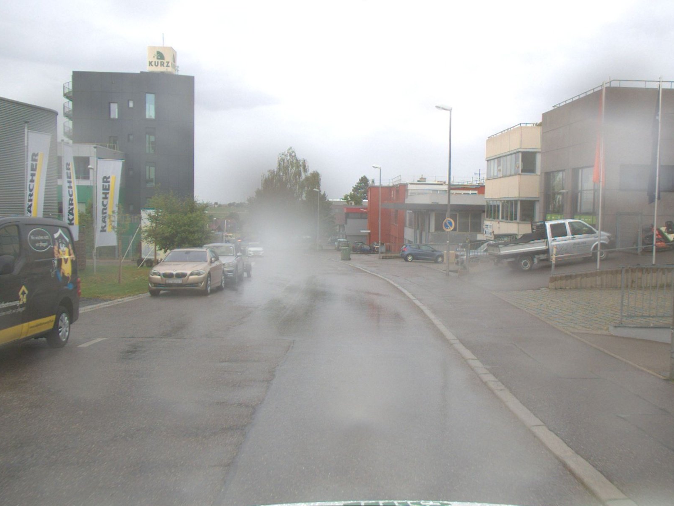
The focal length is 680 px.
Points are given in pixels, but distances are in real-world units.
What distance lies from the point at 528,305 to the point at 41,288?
38.0ft

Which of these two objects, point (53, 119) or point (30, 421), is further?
point (53, 119)

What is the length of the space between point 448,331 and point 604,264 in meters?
17.6

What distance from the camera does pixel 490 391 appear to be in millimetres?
7501

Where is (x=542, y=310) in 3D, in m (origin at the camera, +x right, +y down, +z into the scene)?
(4.76, 1.26, 15.56)

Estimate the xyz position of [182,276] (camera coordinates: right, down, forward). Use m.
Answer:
(-4.77, 0.70, 21.21)

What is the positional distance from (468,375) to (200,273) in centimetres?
1436

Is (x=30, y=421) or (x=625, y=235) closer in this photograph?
(x=30, y=421)

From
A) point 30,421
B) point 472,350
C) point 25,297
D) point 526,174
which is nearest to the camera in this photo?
point 30,421

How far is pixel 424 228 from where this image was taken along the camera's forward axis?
7401 centimetres

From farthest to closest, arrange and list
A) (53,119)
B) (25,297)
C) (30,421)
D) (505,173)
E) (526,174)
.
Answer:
(505,173) → (526,174) → (53,119) → (25,297) → (30,421)

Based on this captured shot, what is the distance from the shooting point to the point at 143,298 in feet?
64.9

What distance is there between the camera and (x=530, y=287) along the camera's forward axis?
23.1 m

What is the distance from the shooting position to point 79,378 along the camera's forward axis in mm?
8021

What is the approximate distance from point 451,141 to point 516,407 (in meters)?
27.0

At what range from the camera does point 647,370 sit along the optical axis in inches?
320

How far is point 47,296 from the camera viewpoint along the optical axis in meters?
9.35

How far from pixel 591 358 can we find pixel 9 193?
3043 centimetres

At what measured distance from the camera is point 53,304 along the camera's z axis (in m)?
9.63

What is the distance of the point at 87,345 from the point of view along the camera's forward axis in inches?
409

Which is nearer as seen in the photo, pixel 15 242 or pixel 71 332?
pixel 15 242

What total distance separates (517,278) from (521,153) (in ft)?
76.7

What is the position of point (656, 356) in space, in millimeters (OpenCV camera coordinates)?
(4505, 1384, 9454)
